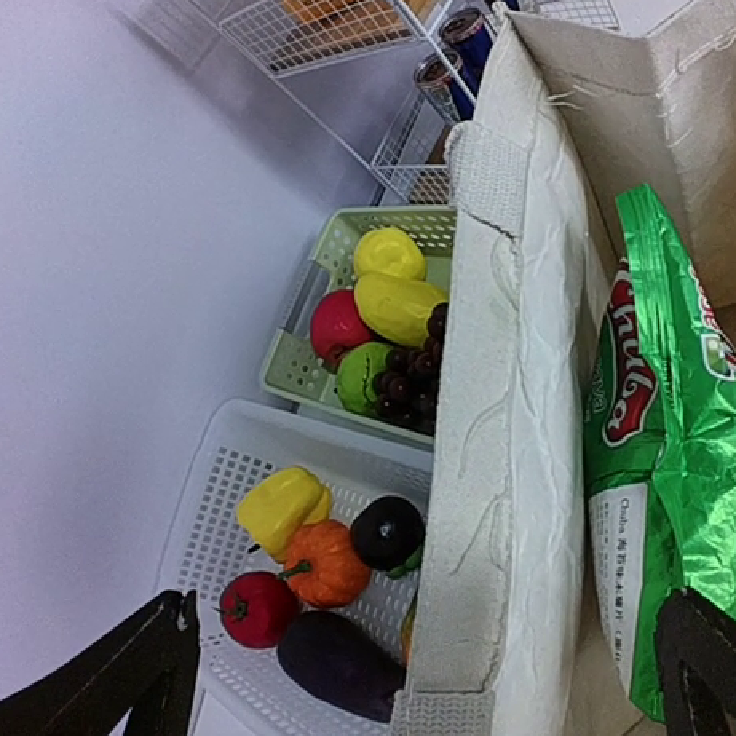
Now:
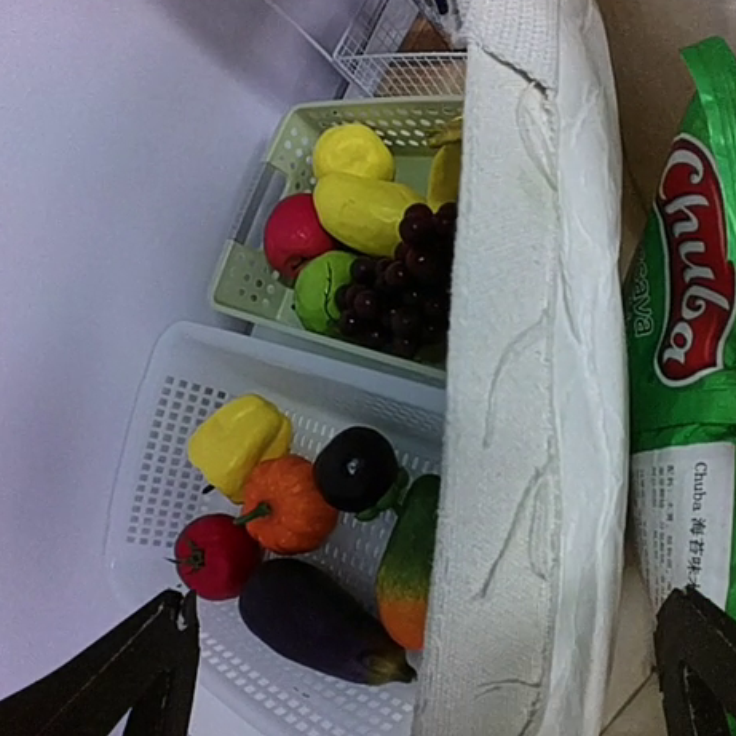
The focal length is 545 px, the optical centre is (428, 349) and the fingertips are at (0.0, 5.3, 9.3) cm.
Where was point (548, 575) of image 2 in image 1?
[503, 566]
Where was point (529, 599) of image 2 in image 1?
[490, 581]
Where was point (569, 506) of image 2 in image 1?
[520, 523]
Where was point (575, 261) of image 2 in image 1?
[532, 358]
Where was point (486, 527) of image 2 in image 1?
[459, 528]
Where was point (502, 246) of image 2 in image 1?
[475, 352]
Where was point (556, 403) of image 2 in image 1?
[512, 454]
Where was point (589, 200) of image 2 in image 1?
[546, 314]
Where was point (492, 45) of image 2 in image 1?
[474, 210]
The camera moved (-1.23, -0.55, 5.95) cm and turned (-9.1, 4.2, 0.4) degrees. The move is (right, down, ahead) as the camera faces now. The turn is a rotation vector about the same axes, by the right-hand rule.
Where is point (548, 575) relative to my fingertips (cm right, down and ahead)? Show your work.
Match in image 1: (503, 566)
Lens distortion: noticeable, but triangulation still works here
With the camera's turn undone = (503, 566) rotated by (9.1, -4.2, -0.4) degrees = (461, 469)
Disparity in y = 469 - 575 = -106 px
Pixels from centre = 469 - 349 = 120 px
Depth = (focal length * move down - pixels from centre * move ahead) / disparity = (545 * (-0.55) - 120 * 5.95) / (-106) = (-299.75 - 714) / (-106) = -1013.75 / (-106) = 9.6 cm
Right of the camera ~ 2.3 cm
Down from the camera ~ 4.3 cm
Offset = (right, down, depth) - fingertips = (2.3, 4.3, 9.6) - (0.0, 5.3, 9.3) = (2.3, -1.0, 0.3) cm
Between the fingers? maybe
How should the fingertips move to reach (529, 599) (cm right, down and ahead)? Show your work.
Match in image 1: (490, 581)
Lens distortion: noticeable, but triangulation still works here
With the camera's turn undone = (490, 581) rotated by (9.1, -4.2, -0.4) degrees = (449, 483)
Disparity in y = 483 - 599 = -116 px
Pixels from centre = 483 - 349 = 134 px
Depth = (focal length * move down - pixels from centre * move ahead) / disparity = (545 * (-0.55) - 134 * 5.95) / (-116) = (-299.75 - 797.3) / (-116) = -1097.05 / (-116) = 9.5 cm
Right of the camera ~ 1.9 cm
Down from the camera ~ 4.7 cm
Offset = (right, down, depth) - fingertips = (1.9, 4.7, 9.5) - (0.0, 5.3, 9.3) = (1.9, -0.6, 0.2) cm
Between the fingers? yes
